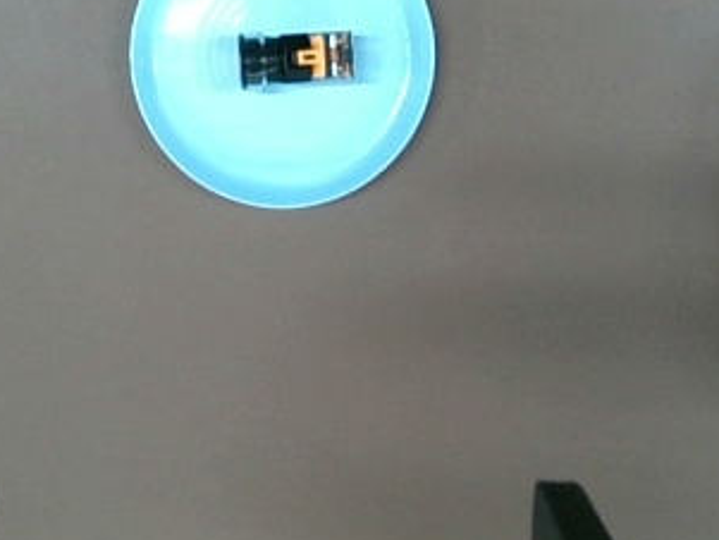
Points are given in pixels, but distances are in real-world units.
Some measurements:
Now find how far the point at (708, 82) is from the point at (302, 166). ~261 mm
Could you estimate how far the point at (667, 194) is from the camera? ~596 mm
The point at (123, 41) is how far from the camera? ~565 mm
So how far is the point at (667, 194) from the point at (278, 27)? ~269 mm
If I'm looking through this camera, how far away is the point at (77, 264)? ~593 mm
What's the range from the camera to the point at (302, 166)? ~581 mm
